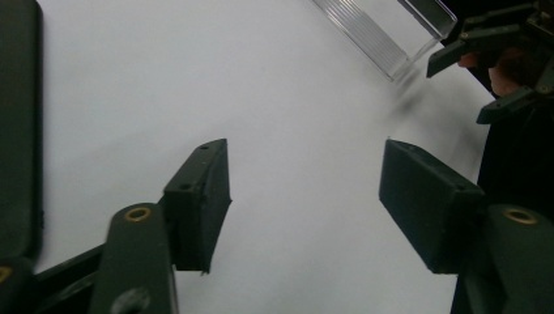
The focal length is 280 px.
- pixel 154,73 distance to camera: 0.198 m
- 3D distance between pixel 154,73 and pixel 8,185: 0.107 m
- estimated 3D distance, pixel 532,124 to pixel 423,237: 0.469 m
- pixel 423,237 z-depth: 0.081 m
- 3D dist pixel 421,68 to pixel 290,254: 0.359 m
- greater camera distance (pixel 8,185, pixel 421,68): pixel 421,68
